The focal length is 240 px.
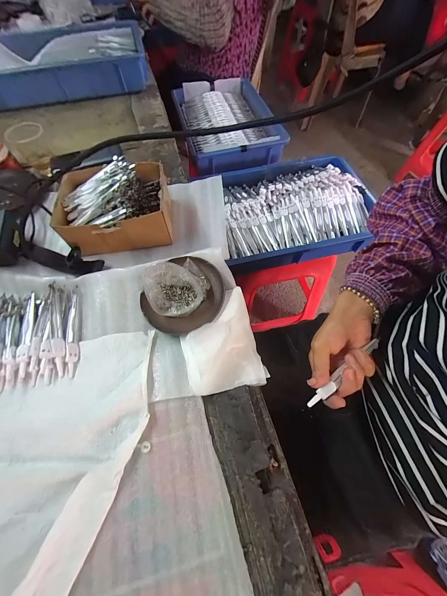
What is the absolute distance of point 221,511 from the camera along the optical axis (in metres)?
0.234

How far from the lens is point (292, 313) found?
3.252ft

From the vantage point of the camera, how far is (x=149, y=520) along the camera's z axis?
0.233 metres

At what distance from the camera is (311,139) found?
1632mm

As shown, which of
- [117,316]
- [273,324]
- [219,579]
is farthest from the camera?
[273,324]

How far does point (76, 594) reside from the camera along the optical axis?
210mm

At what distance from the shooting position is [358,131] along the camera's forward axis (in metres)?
1.657

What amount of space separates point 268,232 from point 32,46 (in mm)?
807

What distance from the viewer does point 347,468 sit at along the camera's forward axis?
0.337 metres

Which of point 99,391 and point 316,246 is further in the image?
point 316,246

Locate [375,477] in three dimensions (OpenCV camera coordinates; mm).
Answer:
(205, 242, 321)

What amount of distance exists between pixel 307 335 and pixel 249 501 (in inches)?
9.12

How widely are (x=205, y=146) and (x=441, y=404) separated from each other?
77.5 cm

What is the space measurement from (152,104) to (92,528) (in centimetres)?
80.2

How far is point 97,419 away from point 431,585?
0.817 meters

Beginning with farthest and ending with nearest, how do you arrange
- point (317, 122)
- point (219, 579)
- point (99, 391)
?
point (317, 122) → point (99, 391) → point (219, 579)

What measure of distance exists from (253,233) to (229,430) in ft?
1.365

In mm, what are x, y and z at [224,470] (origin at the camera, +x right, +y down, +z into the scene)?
(1, 184, 254)

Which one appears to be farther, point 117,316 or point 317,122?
point 317,122

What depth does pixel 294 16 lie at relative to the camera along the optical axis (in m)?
1.744

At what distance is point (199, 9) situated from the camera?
69.2cm

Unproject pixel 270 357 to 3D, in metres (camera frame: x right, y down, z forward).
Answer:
(0.074, 0.095, 0.377)

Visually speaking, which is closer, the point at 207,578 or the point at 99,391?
the point at 207,578
